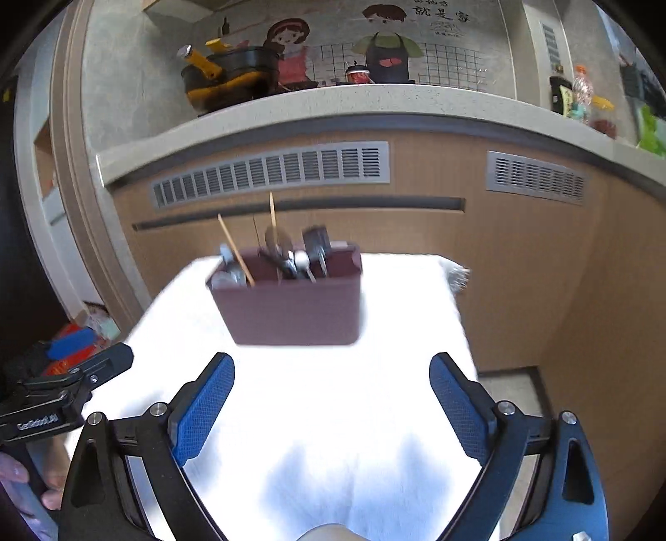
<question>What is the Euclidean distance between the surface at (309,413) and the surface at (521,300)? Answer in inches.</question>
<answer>23.2in</answer>
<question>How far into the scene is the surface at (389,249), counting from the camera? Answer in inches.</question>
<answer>20.5in</answer>
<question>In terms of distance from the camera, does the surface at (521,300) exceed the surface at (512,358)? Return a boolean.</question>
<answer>false</answer>
